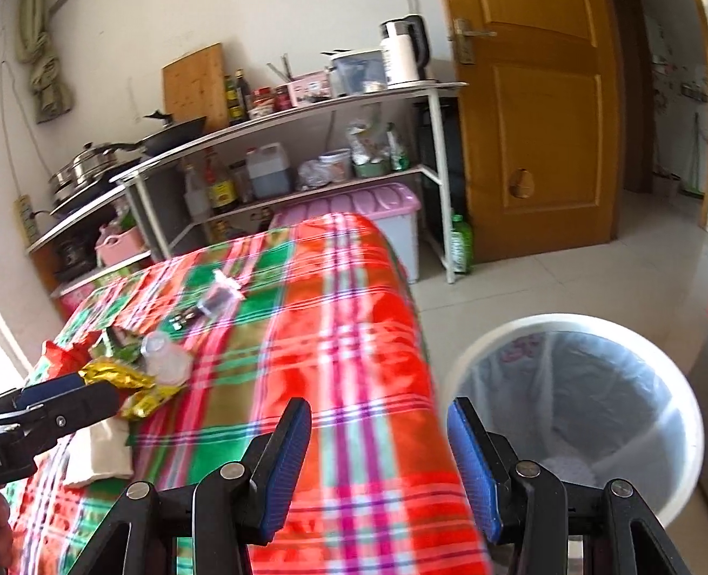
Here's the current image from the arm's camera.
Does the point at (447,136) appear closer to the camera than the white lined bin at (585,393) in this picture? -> No.
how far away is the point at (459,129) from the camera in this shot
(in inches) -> 42.6 inches.
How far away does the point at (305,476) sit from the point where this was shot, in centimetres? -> 16.6 centimetres.
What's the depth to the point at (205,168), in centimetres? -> 118.7 centimetres.
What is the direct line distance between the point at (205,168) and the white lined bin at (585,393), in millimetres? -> 1376 millimetres.
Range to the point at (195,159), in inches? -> 47.0 inches.
